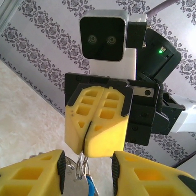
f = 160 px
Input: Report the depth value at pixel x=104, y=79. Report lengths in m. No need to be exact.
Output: 0.17
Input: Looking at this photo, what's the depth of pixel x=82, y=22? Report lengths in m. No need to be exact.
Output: 0.14
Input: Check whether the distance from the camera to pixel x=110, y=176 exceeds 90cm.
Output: No.
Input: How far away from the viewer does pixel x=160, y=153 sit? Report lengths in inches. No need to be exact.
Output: 31
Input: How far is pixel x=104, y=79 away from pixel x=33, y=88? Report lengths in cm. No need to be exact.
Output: 61
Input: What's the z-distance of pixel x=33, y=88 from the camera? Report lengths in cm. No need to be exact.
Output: 71
